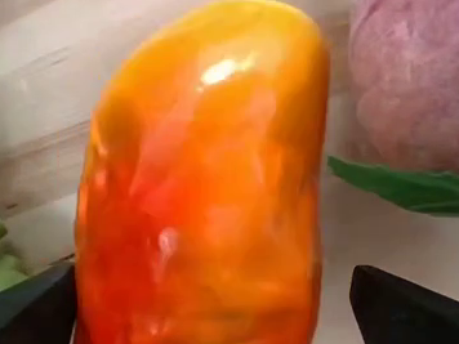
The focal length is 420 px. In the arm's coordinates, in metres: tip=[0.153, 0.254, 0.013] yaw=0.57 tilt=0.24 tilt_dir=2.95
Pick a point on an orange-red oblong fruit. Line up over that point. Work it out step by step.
Orange-red oblong fruit: at (203, 222)
Where the gripper would land: (224, 284)
Offset right in the image ≈ -0.002 m
Offset up in the image ≈ 0.024 m
Image right, in the arm's axes = (cos(yaw), sin(yaw)) = (cos(0.57), sin(0.57)) = (0.842, 0.540)
Image up, in the arm's axes = (-sin(yaw), cos(yaw)) = (-0.540, 0.842)
Move = offset right × image right + offset up × image up = -0.002 × (0.842, 0.540) + 0.024 × (-0.540, 0.842) = (-0.015, 0.019) m
Goal = tip + move = (0.153, 0.254) + (-0.015, 0.019) = (0.138, 0.273) m
Length of the move = √((-0.015)² + 0.019²) = 0.024 m
Lined up before moving (within 0.02 m)? 0.024 ≥ 0.02, so no
